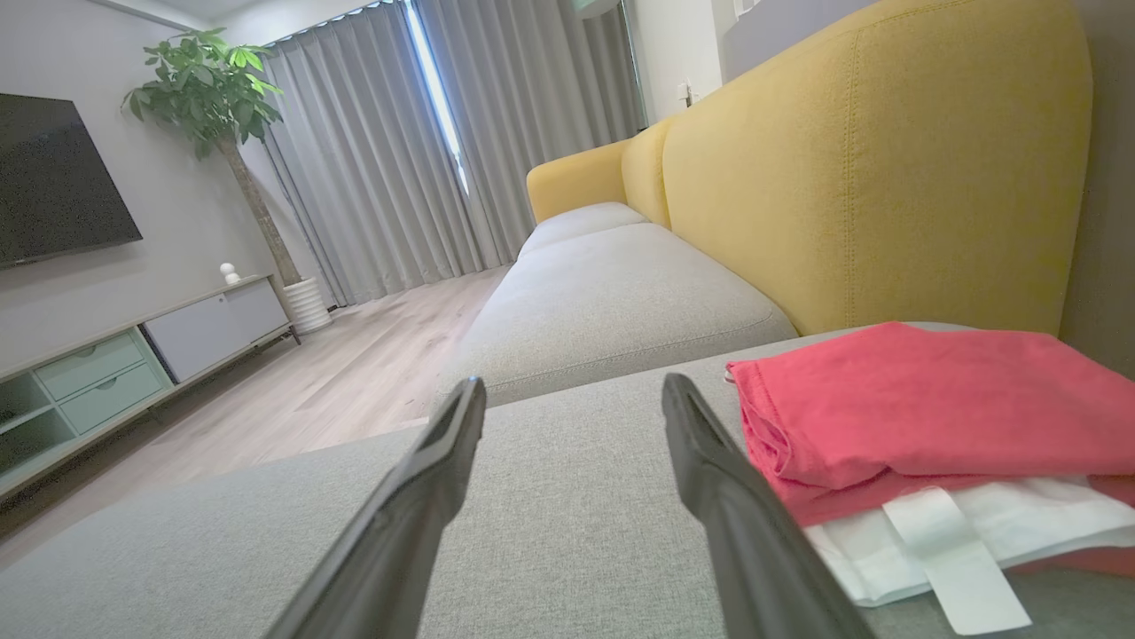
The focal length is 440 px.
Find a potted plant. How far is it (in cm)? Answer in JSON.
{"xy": [202, 96], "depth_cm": 251.9}
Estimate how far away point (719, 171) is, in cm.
87.1
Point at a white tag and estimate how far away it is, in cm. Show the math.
Pixel: (982, 609)
Endpoints: (929, 581), (985, 547)
Apparent size = √((985 − 929)² + (581 − 547)²) = 66 px
Physical size ≈ 2.5 cm
Depth = focal length × physical size ÷ apparent size = 440 × 2.5 ÷ 66 = 16.7 cm
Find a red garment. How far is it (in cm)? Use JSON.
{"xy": [900, 409], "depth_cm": 21.5}
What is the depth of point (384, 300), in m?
3.68
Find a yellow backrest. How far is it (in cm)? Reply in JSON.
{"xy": [872, 167], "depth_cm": 47.0}
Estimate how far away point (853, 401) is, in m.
0.23
